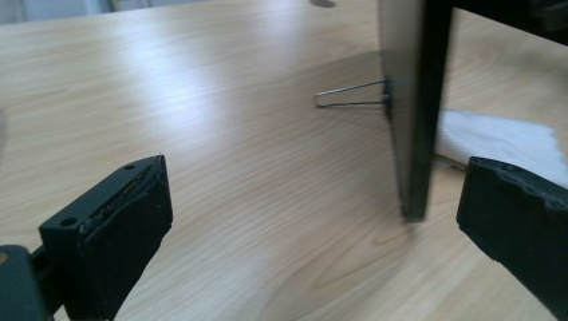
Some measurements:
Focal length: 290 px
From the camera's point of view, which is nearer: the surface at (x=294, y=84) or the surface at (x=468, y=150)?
surface at (x=468, y=150)

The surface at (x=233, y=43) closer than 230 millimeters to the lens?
no

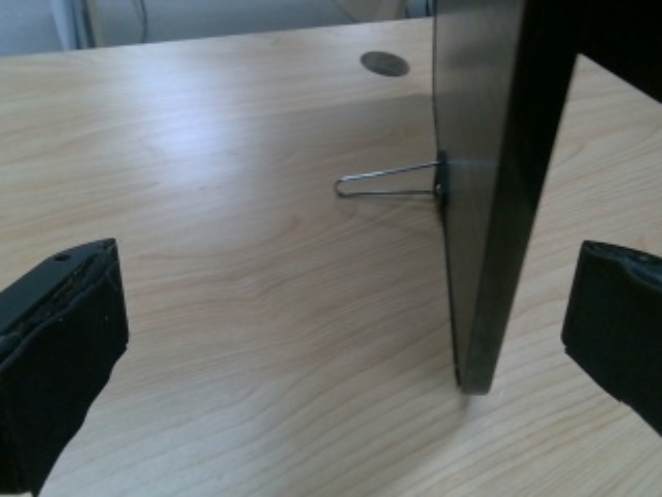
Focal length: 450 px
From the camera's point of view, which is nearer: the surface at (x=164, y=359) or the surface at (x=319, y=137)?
surface at (x=164, y=359)

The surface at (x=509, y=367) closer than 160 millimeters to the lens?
no

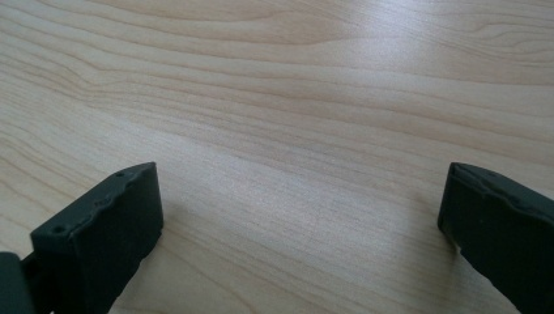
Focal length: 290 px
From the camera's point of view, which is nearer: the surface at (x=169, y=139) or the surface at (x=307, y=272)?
surface at (x=307, y=272)

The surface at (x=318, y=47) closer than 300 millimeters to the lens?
yes

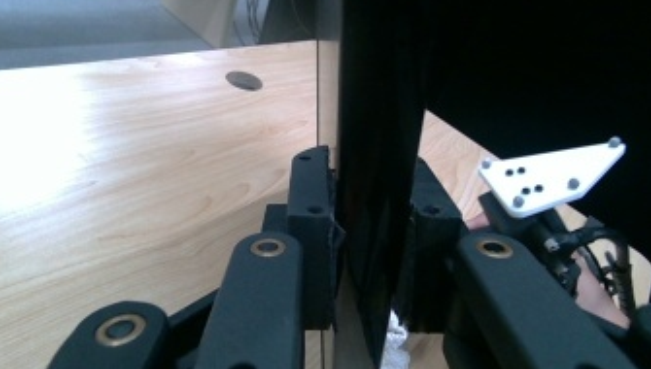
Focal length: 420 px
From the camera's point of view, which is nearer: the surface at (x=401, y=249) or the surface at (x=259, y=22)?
surface at (x=401, y=249)

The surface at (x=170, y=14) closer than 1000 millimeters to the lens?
no

